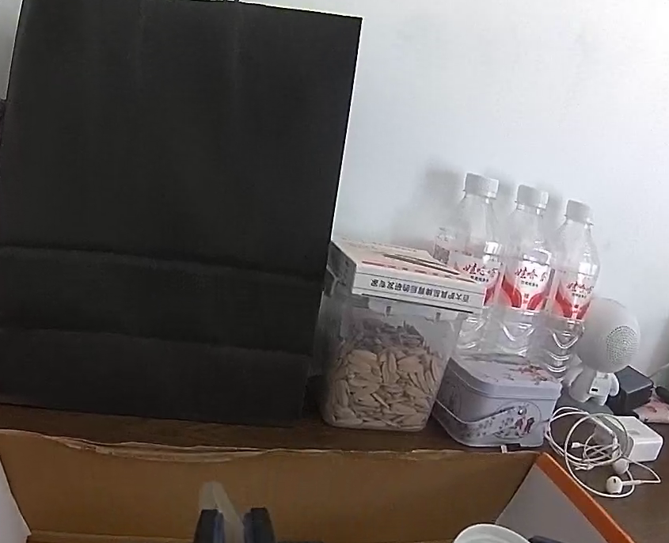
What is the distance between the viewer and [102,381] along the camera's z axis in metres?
0.43

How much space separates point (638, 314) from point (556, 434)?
0.24 m

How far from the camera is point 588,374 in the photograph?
621mm

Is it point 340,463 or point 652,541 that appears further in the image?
point 652,541

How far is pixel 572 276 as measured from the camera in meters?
0.58

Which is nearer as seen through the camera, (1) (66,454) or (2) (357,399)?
(1) (66,454)

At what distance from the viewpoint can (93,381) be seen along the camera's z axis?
42.4 centimetres

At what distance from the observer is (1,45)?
16.97 inches

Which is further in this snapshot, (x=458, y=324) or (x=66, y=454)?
(x=458, y=324)

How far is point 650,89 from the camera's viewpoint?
61.1 cm

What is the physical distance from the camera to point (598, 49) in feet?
1.91

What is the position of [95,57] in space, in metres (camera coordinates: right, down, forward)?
(-0.163, -0.161, 0.383)

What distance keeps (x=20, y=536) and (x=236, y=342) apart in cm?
22.5

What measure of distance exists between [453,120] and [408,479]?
369 mm

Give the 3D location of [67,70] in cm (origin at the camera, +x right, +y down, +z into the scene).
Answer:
(-18.2, -15.2, 37.8)

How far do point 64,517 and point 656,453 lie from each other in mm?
551

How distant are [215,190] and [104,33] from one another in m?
0.14

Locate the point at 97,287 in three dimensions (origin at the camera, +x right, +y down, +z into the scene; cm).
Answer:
(-17.4, 0.9, 41.2)

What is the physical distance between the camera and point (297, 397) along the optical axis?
46.1 centimetres

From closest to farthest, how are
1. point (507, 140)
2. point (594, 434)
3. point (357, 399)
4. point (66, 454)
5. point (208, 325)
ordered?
point (66, 454) < point (208, 325) < point (357, 399) < point (594, 434) < point (507, 140)

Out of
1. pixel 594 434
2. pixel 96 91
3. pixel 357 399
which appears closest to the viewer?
pixel 96 91

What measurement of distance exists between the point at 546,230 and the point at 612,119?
16.7cm

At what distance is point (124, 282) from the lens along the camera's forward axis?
0.42m
